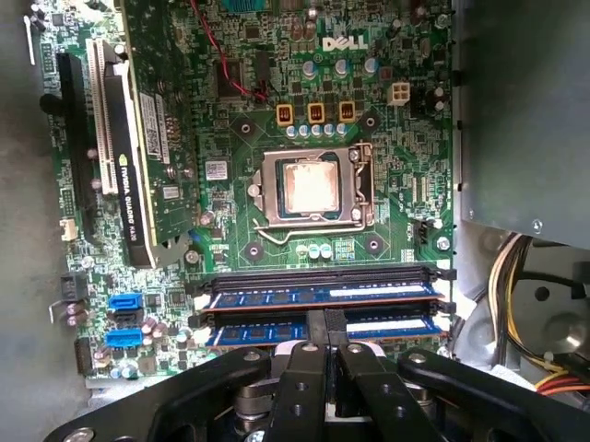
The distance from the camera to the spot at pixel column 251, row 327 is 21.6 centimetres.
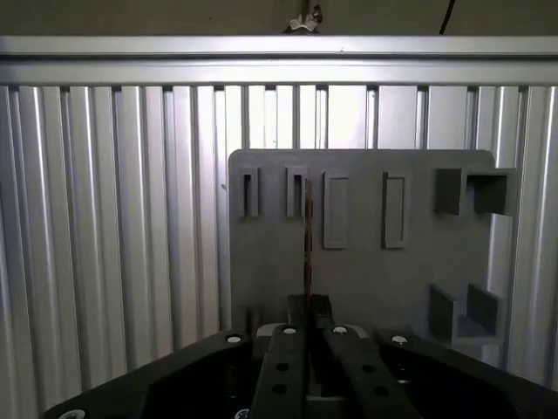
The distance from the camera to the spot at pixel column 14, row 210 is 27.4 centimetres.
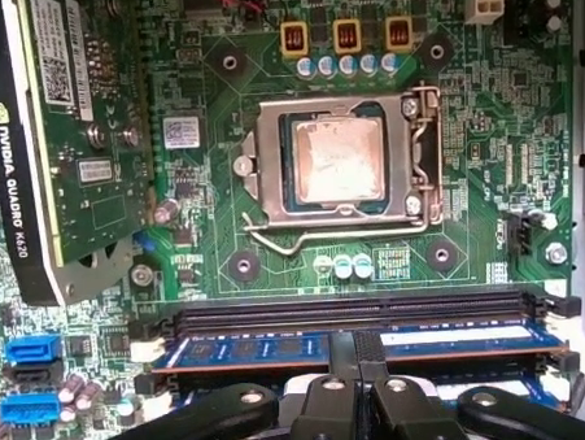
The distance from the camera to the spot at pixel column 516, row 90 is 18.3 centimetres.
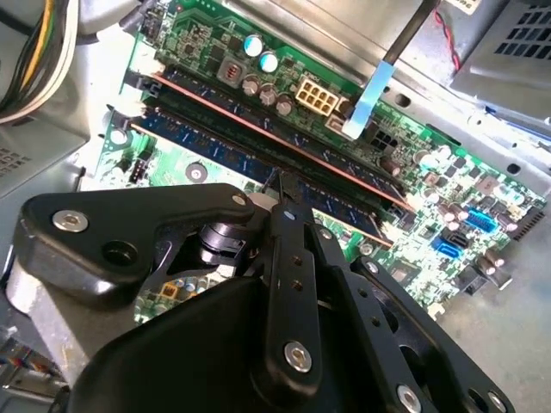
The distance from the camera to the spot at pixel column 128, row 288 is 6.5 centimetres.
